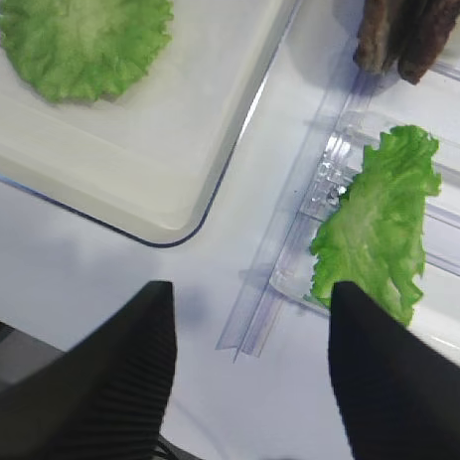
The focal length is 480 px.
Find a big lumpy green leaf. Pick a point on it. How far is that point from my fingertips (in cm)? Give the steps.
Where the fingertips would meet: at (254, 305), depth ≈ 12.2 cm
Big lumpy green leaf: at (79, 42), depth ≈ 31.1 cm
Ahead = object depth - fingertip depth = 31.1 - 12.2 = 18.9 cm
Right of the fingertips ≈ -11.2 cm
Down from the fingertips ≈ -13.0 cm
Distance = √(ahead² + right² + down²) = √(18.9² + (-11.2)² + (-13.0)²) = 25.5 cm
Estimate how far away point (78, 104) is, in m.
0.33
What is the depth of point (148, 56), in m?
0.31
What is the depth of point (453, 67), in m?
0.31
